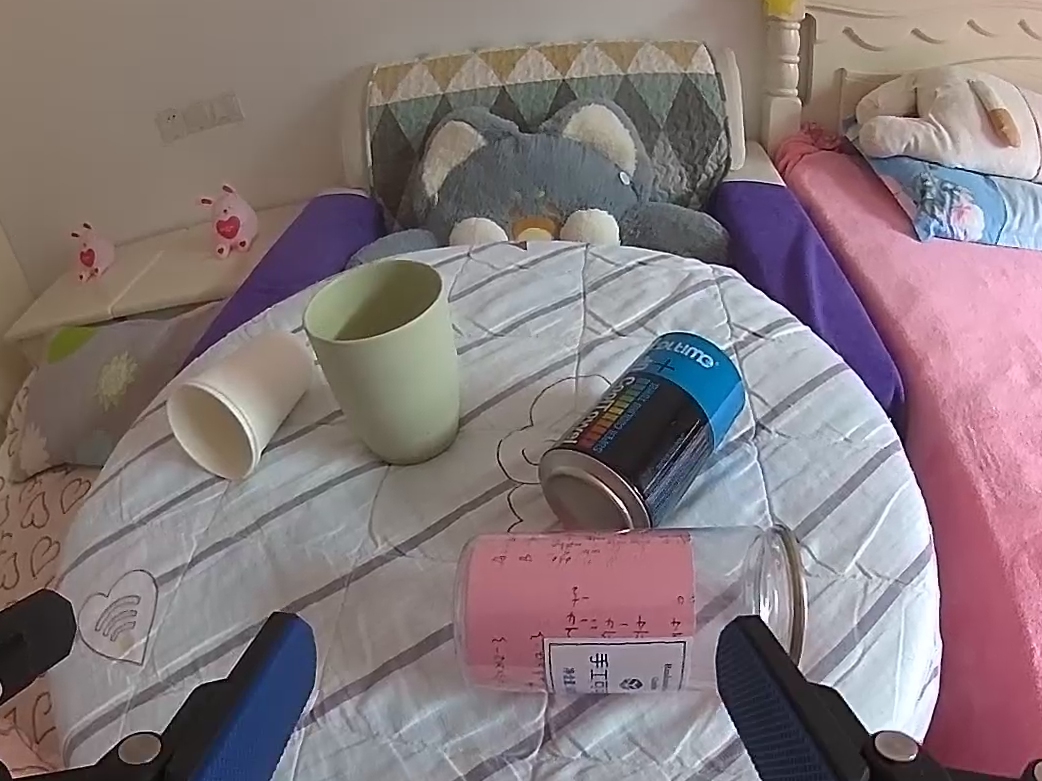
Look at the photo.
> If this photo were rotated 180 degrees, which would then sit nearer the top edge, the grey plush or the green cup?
the green cup
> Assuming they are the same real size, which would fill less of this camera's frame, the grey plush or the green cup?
the grey plush
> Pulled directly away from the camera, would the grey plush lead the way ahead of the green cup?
yes
